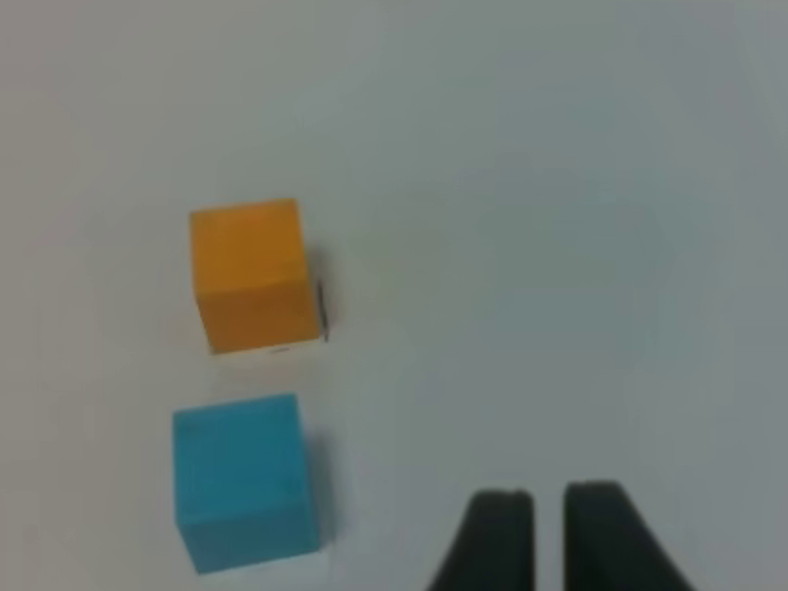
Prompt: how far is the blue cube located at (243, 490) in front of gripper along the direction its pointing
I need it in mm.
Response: 207 mm

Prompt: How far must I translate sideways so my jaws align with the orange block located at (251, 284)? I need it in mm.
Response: 85 mm left

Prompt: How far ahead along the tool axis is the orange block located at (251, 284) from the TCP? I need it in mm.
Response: 278 mm

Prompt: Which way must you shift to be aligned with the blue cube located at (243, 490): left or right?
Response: left

